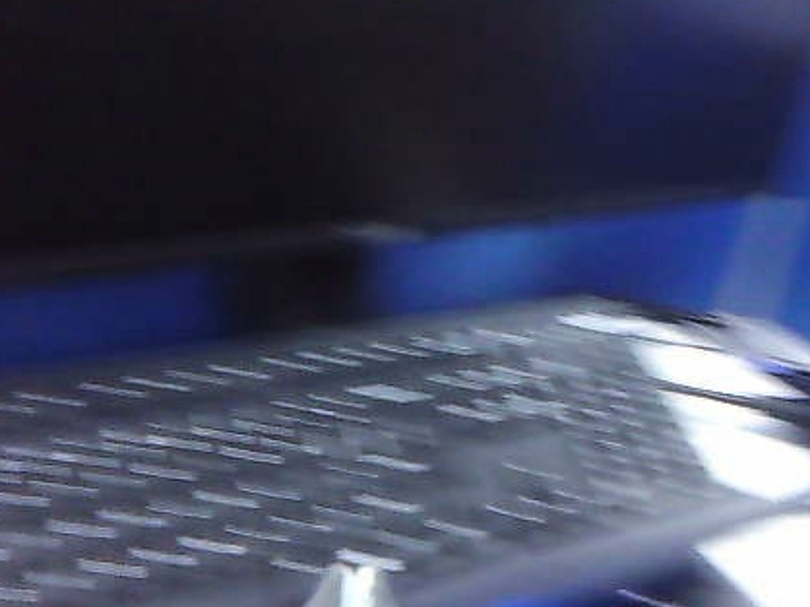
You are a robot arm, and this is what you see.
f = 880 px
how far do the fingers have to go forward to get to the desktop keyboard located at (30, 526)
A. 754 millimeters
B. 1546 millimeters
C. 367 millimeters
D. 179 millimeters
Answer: D
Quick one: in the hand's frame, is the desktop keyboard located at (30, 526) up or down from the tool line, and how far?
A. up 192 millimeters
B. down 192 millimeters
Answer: B
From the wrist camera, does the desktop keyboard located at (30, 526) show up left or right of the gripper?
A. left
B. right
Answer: A
